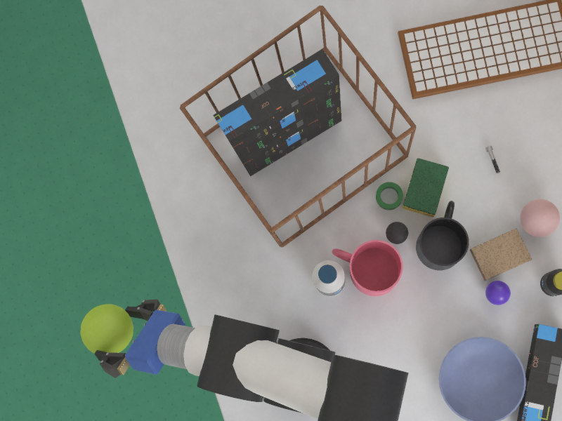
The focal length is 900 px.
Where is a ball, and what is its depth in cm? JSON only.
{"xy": [397, 232], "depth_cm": 158.0}
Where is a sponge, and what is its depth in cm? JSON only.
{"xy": [426, 187], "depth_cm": 159.1}
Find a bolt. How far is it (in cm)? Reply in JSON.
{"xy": [492, 158], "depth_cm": 161.6}
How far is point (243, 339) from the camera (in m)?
1.249
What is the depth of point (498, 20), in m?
1.645
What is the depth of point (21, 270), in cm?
247.9
